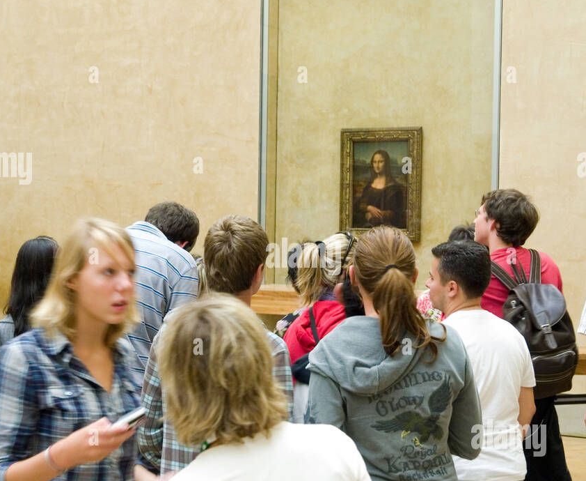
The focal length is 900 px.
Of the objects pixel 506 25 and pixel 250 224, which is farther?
pixel 506 25

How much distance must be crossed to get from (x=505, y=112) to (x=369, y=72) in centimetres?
208

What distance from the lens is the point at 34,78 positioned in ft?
42.7

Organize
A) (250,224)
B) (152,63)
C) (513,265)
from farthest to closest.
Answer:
(152,63) > (513,265) > (250,224)

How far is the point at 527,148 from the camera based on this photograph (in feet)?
33.7

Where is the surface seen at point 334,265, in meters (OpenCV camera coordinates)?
(0.18, 0.11, 3.85)

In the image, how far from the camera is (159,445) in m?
2.77

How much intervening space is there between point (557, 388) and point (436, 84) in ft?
25.3

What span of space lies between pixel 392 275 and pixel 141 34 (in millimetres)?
10206

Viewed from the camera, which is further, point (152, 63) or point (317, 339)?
point (152, 63)

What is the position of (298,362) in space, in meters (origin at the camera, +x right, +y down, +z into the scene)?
(0.02, 0.48, 3.56)

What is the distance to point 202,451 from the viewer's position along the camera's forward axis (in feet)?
6.54

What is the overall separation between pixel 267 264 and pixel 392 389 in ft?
28.8

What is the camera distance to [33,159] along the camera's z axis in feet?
42.8

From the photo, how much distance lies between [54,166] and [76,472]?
1103cm

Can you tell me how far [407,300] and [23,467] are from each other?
127 centimetres

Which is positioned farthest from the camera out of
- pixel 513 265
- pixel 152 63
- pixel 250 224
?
pixel 152 63

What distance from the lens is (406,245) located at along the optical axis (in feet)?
9.89

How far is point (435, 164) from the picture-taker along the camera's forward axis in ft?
37.1

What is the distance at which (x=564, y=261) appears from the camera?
33.0ft

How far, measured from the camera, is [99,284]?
244cm

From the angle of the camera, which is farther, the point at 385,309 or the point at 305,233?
the point at 305,233

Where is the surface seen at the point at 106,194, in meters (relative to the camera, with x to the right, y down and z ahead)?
(-2.57, -0.62, 12.51)
